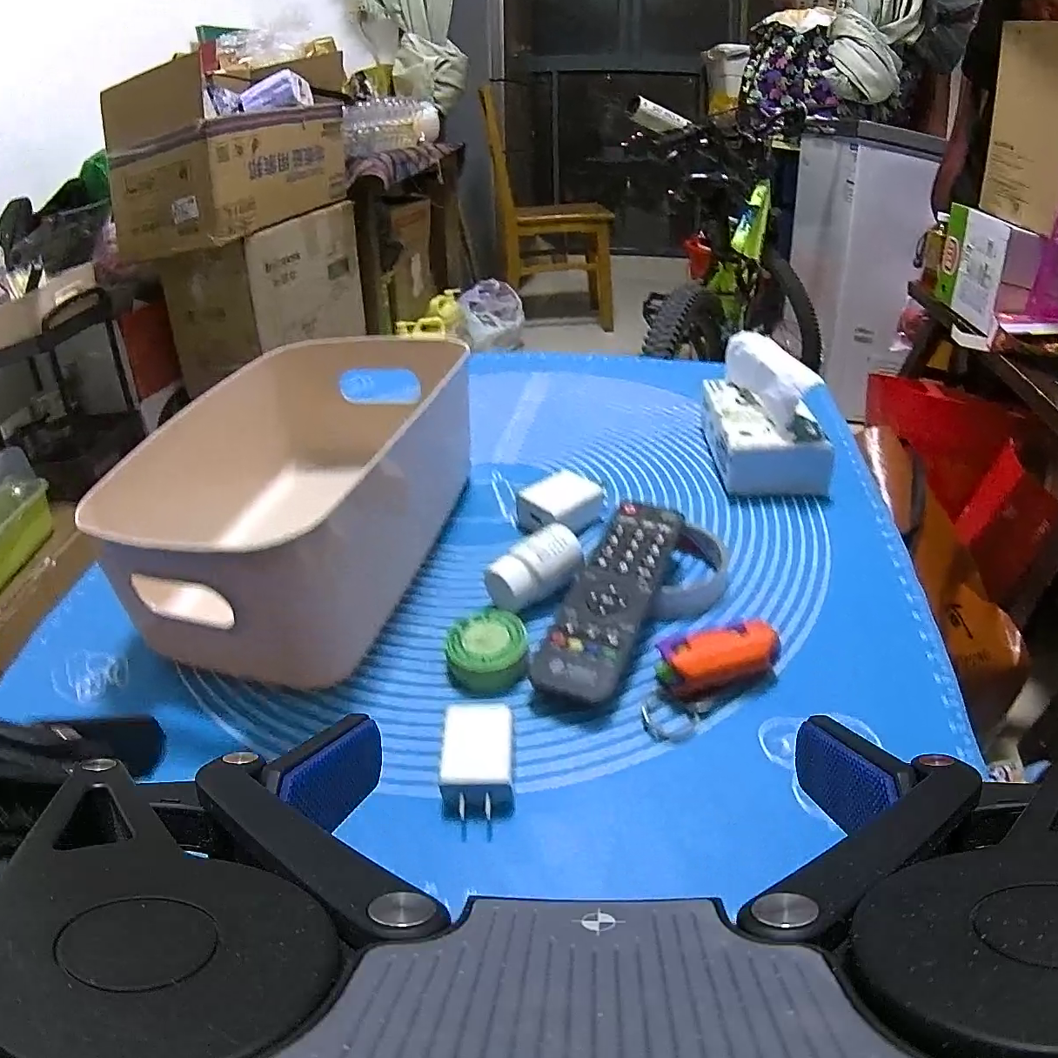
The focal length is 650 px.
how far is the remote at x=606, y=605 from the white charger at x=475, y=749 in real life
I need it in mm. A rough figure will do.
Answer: Around 120 millimetres
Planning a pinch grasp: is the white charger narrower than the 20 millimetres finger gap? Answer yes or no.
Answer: No
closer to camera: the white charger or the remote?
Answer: The white charger
